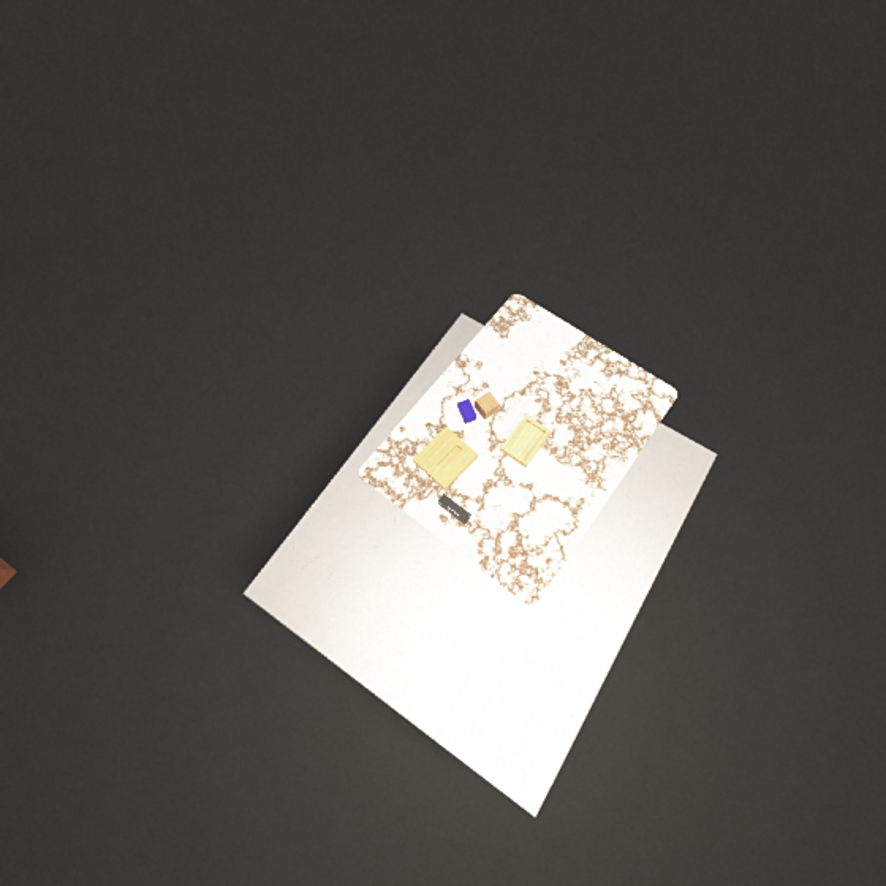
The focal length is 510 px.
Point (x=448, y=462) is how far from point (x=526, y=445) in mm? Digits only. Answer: 156
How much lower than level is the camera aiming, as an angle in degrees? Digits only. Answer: 68
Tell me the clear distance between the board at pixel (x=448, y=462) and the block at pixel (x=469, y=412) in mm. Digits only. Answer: 32
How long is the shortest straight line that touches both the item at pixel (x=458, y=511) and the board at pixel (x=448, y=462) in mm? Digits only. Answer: 16
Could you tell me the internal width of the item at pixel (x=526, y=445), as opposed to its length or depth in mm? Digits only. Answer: 47
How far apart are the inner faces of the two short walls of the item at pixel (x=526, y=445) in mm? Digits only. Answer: 74
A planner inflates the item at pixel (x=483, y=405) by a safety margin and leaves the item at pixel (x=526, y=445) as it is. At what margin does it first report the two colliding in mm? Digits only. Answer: 50
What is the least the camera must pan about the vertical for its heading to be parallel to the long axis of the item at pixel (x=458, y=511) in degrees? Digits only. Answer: 52
